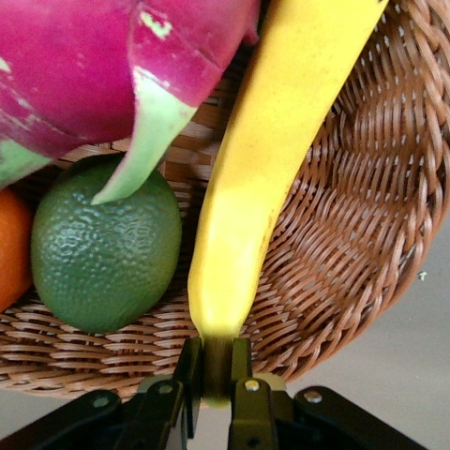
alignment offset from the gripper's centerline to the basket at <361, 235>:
2.6 in right / 2.2 in up
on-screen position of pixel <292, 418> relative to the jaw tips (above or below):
below
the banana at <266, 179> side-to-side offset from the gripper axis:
0.8 in right
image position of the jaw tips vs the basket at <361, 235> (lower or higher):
lower
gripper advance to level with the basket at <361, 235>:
0.3 in
